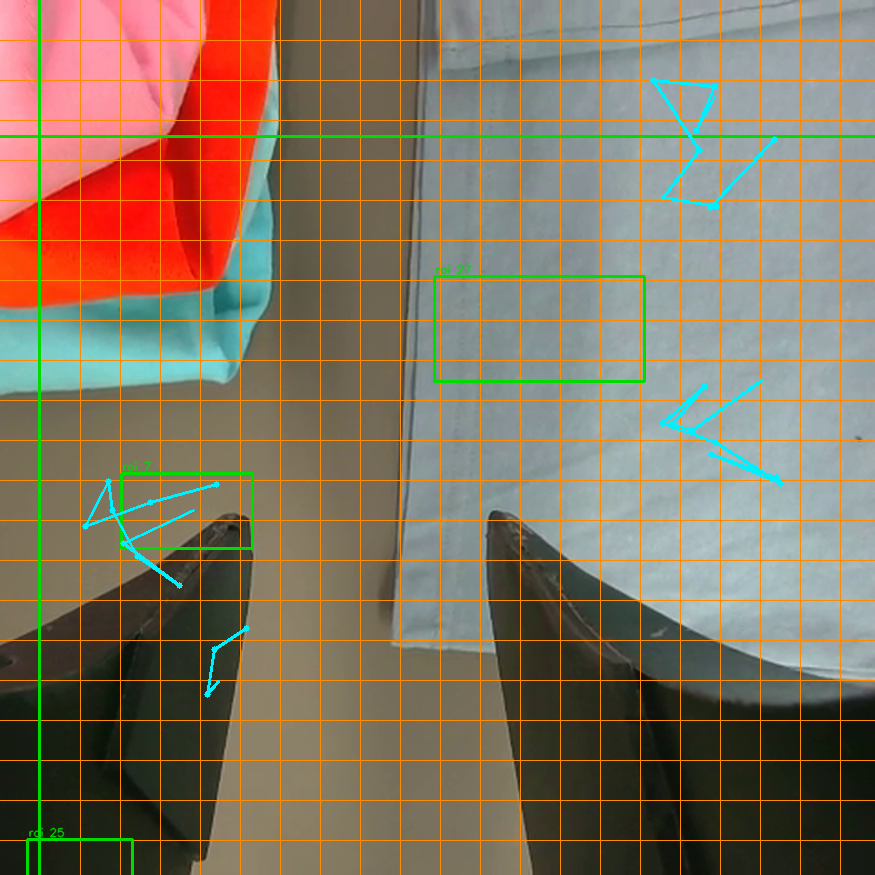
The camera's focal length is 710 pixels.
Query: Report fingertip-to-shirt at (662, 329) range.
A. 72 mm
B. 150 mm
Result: B. 150 mm
